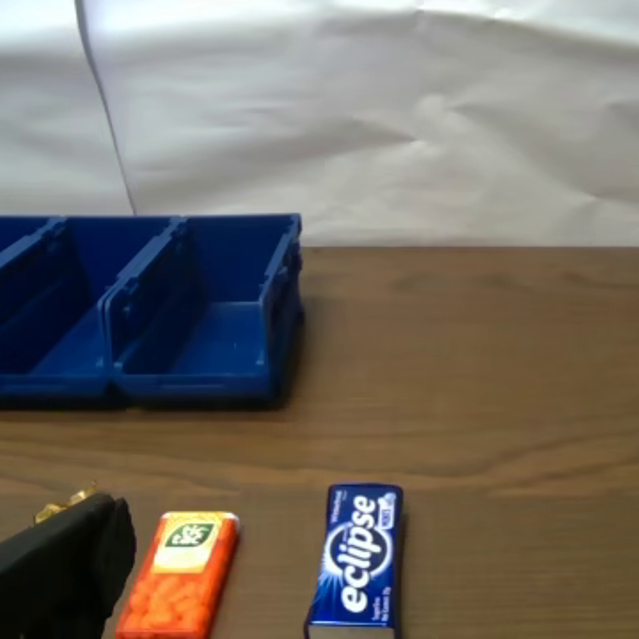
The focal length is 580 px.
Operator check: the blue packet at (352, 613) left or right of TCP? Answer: Left.
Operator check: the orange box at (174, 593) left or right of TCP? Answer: Left.
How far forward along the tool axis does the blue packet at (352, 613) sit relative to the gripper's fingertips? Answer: 0.080 metres.
